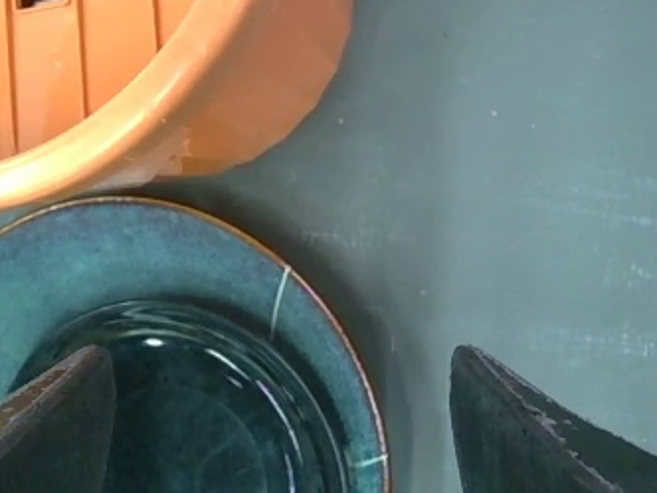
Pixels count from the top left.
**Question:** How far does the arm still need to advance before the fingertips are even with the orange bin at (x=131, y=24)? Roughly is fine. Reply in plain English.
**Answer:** 18 centimeters more.

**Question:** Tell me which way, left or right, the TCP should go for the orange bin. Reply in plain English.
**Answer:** Going by the photo, left.

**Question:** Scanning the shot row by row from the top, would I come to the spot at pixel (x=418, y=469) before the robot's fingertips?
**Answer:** No.

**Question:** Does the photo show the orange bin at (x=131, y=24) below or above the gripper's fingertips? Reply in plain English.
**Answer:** The orange bin at (x=131, y=24) appears above the gripper's fingertips in the photo.

